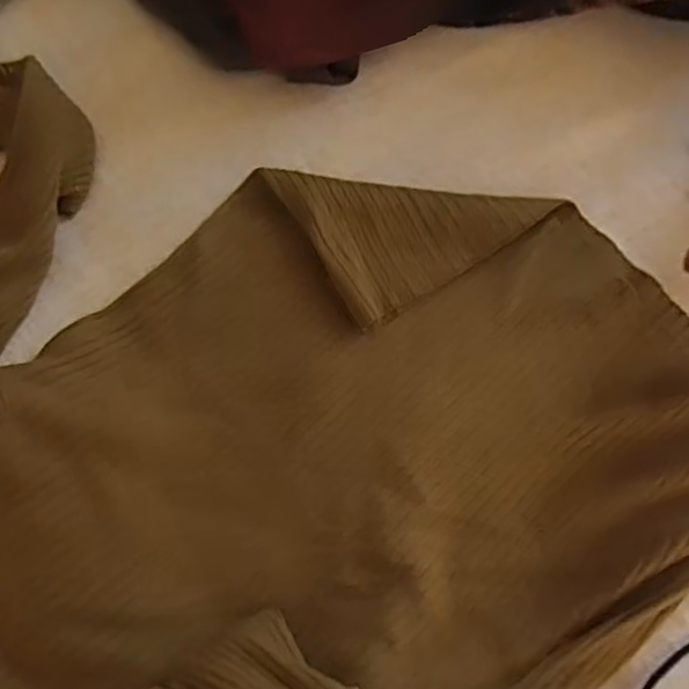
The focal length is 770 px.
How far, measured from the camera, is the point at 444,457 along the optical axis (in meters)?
0.506

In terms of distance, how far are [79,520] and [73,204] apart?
0.742 ft

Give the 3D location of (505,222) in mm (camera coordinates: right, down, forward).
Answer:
(109, -82, 551)

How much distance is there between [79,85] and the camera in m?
0.582

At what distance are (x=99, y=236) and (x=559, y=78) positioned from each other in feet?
1.180

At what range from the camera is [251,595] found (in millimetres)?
471

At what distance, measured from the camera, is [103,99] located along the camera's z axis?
1.901 feet

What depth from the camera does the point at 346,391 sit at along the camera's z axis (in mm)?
516

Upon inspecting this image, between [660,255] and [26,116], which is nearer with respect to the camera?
[26,116]

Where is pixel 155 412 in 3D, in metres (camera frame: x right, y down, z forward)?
(-0.125, 0.045, 0.494)

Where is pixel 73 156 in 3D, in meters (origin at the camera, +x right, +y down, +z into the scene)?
(-0.189, -0.129, 0.533)

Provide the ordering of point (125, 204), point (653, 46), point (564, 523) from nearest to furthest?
point (564, 523), point (125, 204), point (653, 46)

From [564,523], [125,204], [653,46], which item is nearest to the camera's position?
[564,523]

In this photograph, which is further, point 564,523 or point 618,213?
point 618,213

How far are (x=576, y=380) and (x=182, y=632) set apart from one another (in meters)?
0.308

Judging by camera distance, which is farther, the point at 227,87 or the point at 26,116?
the point at 227,87

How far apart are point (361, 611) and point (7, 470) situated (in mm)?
238

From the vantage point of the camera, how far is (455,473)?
503 mm

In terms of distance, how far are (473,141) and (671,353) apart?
20.8 centimetres

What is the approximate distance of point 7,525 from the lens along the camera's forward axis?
46.0 centimetres

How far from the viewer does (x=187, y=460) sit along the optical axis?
0.491 m

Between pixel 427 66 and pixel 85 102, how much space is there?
0.847ft

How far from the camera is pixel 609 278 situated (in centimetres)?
56.1
